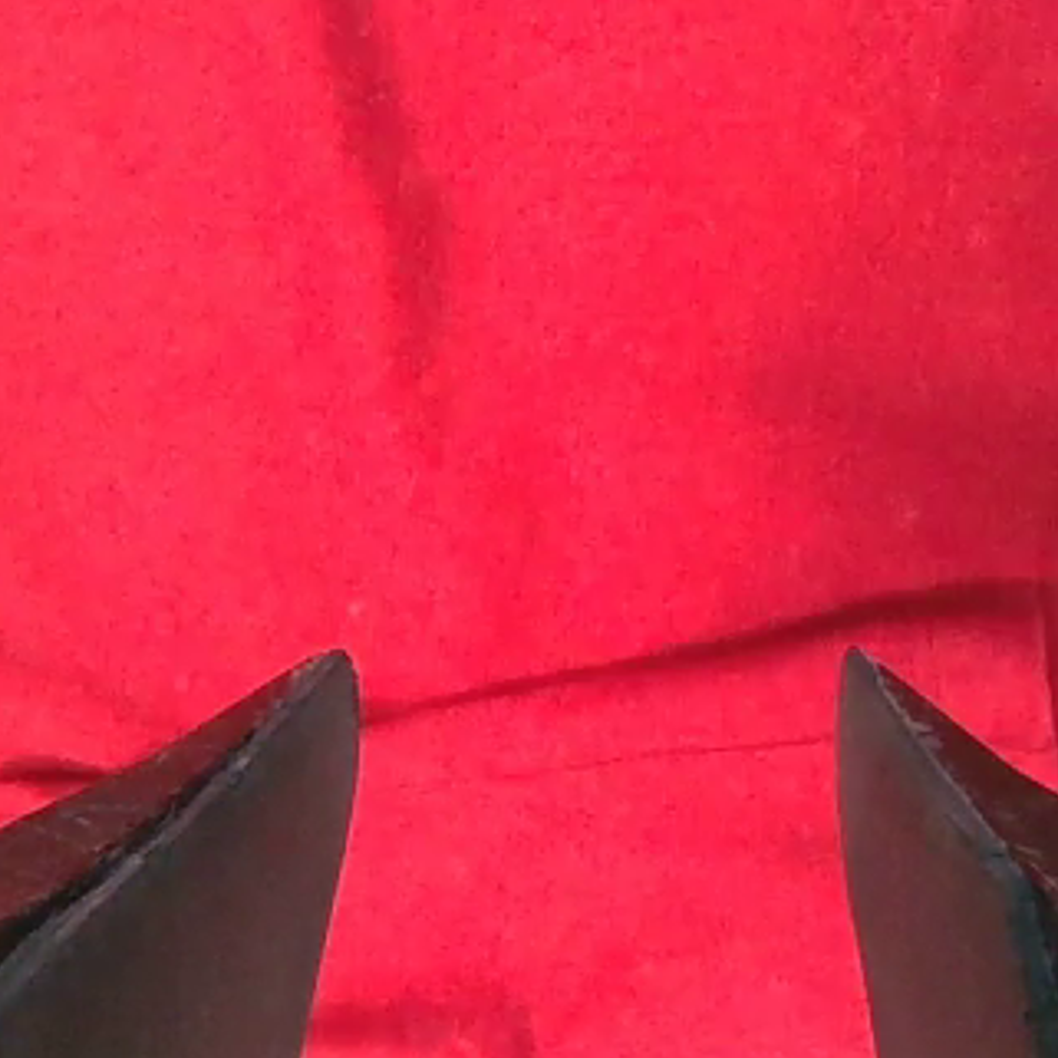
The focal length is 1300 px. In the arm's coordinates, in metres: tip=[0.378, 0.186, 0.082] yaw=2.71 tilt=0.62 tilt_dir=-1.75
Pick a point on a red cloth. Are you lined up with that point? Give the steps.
Red cloth: pixel (591, 238)
Spot straight below the gripper: (679, 530)
Gap right in the image ≈ -0.014 m
Gap up in the image ≈ 0.047 m
Image right, in the arm's axes = (cos(yaw), sin(yaw)) = (cos(2.71), sin(2.71)) = (-0.908, 0.418)
Image up, in the arm's axes = (-sin(yaw), cos(yaw)) = (-0.418, -0.908)
Move = gap right × image right + gap up × image up = -0.014 × (-0.908, 0.418) + 0.047 × (-0.418, -0.908) = (-0.007, -0.049) m
New position = tip + move = (0.378, 0.186) + (-0.007, -0.049) = (0.371, 0.137) m
Distance to move = √((-0.007)² + (-0.049)²) = 0.049 m
Lined up (within 0.02 m)? 0.049 ≥ 0.02, so no
